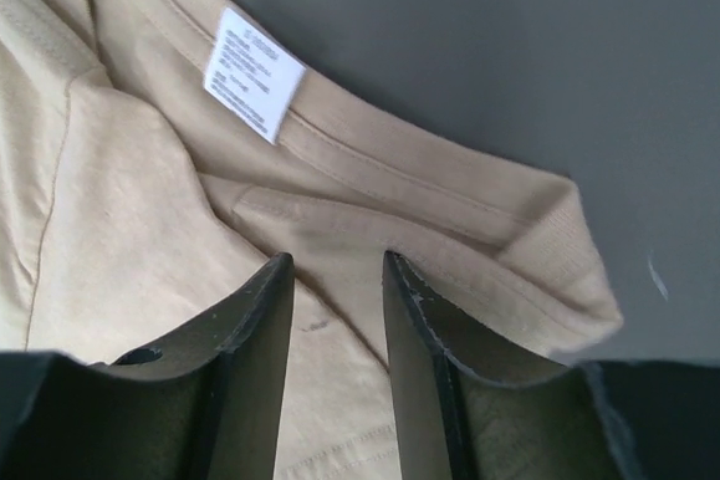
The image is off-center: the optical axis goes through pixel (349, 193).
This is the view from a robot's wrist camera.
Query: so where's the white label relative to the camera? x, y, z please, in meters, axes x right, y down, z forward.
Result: (-0.027, -0.034, 0.138)
